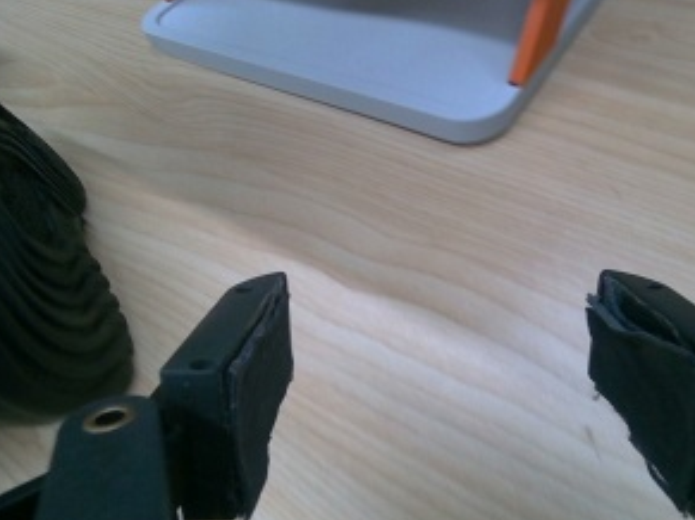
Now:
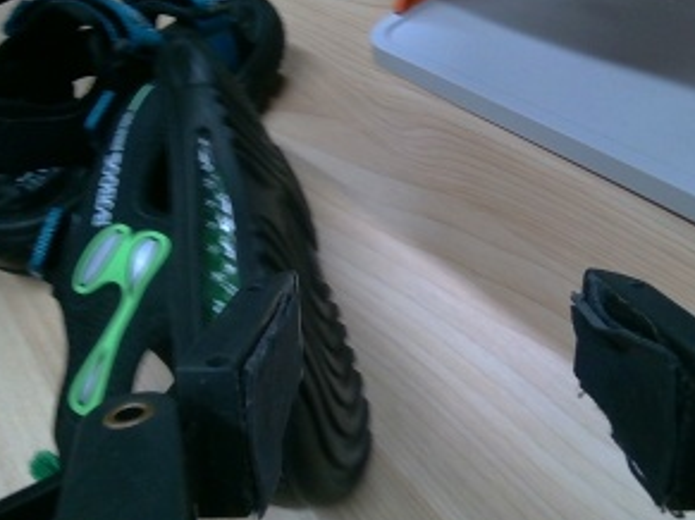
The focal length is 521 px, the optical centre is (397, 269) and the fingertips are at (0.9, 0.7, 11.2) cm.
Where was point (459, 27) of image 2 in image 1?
[224, 4]
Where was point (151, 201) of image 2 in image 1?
out of view
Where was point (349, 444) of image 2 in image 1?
[79, 362]
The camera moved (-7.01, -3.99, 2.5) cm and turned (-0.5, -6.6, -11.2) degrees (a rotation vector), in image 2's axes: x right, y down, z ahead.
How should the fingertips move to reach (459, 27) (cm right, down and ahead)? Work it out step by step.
Same point in image 1: (224, 4)
Lens distortion: small
With the camera's turn undone = (224, 4) rotated by (0.5, 6.6, 11.2) degrees = (341, -17)
Disparity in x = 341 - 459 = -118 px
Pixels from centre = 341 - 397 = -56 px
Depth = (focal length × move right - pixels from centre × move ahead) / disparity = (521 × (-7.01) - (-56) × 2.5) / (-118) = (-3652.21 - (-140)) / (-118) = -3512.21 / (-118) = 29.8 cm
Right of the camera = (x - centre x) × depth / focal length = (459 - 397) × 29.8 / 521 = 3.5 cm
Down from the camera = (y - centre y) × depth / focal length = (27 - 269) × 29.8 / 521 = -13.8 cm
Offset = (right, down, depth) - fingertips = (3.5, -13.8, 29.8) - (0.9, 0.7, 11.2) = (2.6, -14.5, 18.6) cm
Would the fingertips close on that exact spot? no
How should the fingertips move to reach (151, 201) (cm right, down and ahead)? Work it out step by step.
Same point in image 1: out of view, so can't triangulate
Depth ≈ 15.4 cm
Right of the camera = (x - centre x) × depth / focal length = (151 - 397) × 15.4 / 521 = -7.3 cm
Down from the camera = (y - centre y) × depth / focal length = (201 - 269) × 15.4 / 521 = -2.0 cm
Offset = (right, down, depth) - fingertips = (-7.3, -2.0, 15.4) - (0.9, 0.7, 11.2) = (-8.2, -2.7, 4.2) cm
Would the fingertips close on that exact spot? no
